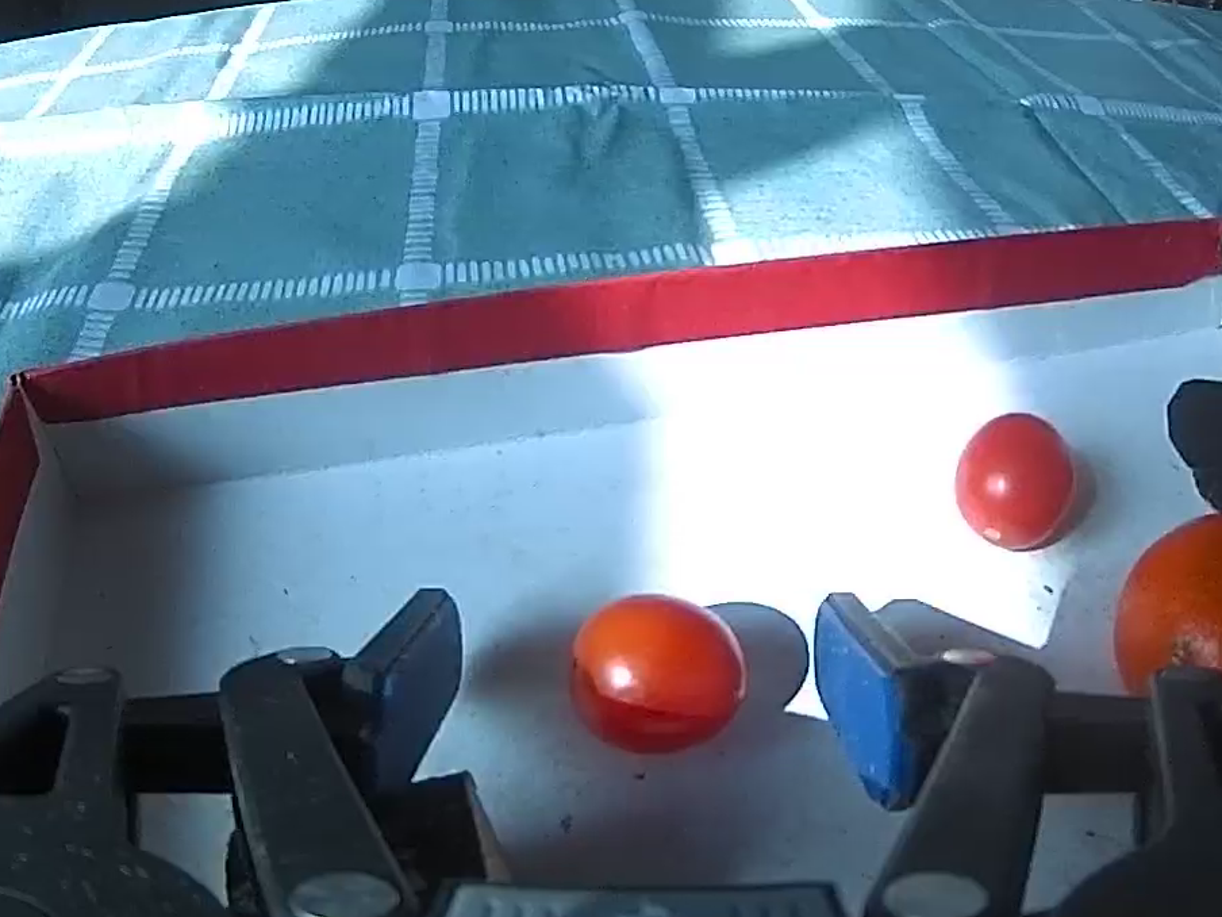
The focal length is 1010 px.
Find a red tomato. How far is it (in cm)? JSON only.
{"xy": [657, 666], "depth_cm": 14.9}
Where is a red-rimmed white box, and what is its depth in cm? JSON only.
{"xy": [725, 433], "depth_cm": 21.8}
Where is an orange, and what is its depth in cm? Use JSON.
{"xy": [1206, 598], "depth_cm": 15.0}
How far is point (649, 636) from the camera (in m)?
0.151
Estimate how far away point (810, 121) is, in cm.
35.9
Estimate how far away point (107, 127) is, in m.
0.346
